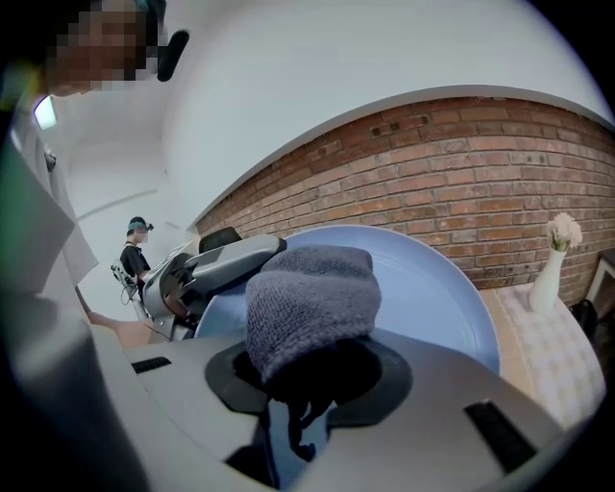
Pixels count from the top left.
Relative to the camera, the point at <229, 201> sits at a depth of 119 centimeters.
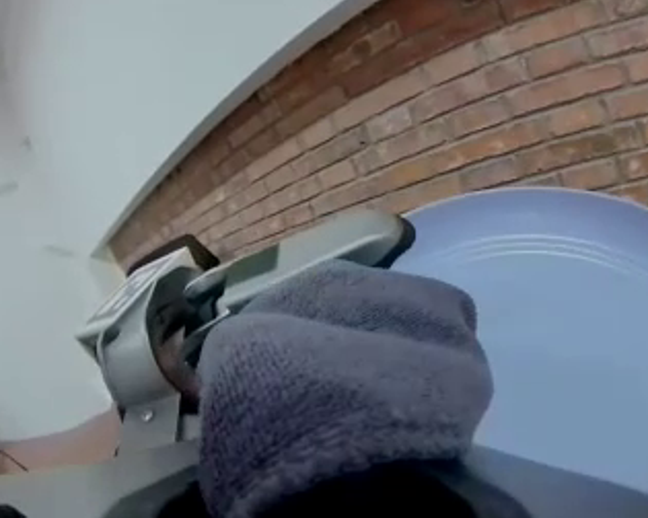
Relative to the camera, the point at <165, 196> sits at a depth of 137 centimeters.
